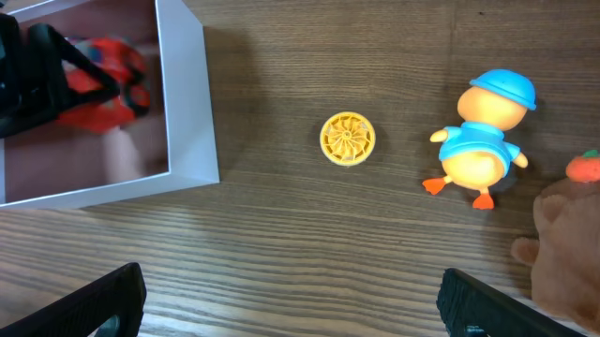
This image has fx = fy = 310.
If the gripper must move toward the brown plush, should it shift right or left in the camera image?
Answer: right
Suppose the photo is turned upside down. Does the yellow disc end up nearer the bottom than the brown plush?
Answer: yes
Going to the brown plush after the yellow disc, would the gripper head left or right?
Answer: right
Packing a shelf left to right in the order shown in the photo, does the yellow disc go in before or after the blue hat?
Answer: before
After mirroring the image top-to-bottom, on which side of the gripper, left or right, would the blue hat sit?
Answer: right
